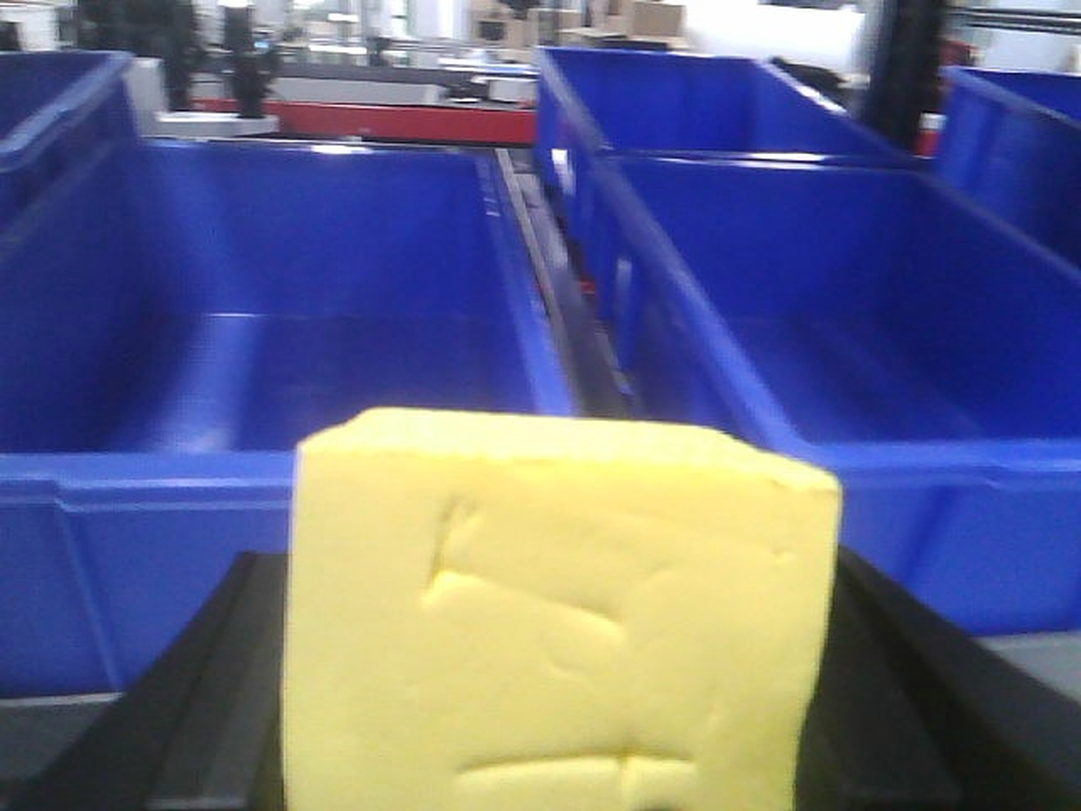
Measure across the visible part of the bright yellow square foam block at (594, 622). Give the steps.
True size ≈ 5.3 cm
Endpoints: (287, 606), (827, 635)
Size in the image = √((827 - 287)² + (635 - 606)²) = 541 px
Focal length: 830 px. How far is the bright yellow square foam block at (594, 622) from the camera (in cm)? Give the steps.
Distance from the camera = focal length × true size / size in the image = 830 × 5.3 / 541 = 8.1 cm
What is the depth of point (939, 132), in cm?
113.5
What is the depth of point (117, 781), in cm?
6.9
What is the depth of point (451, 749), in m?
0.081
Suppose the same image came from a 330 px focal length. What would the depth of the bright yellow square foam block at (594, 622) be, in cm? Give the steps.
Distance from the camera = focal length × true size / size in the image = 330 × 5.3 / 541 = 3.2 cm
